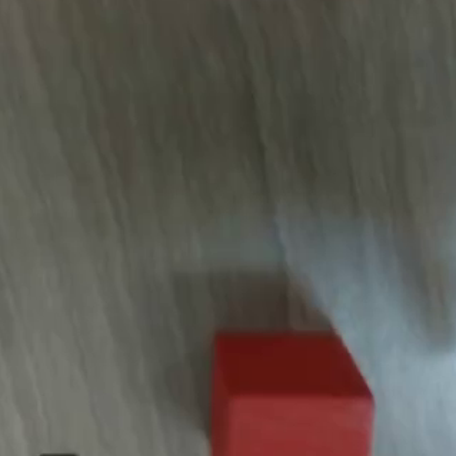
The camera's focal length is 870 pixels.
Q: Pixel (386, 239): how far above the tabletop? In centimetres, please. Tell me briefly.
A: It's 0.0 cm up.
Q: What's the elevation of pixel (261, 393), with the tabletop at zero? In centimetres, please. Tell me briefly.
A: Its height is 2.3 cm.
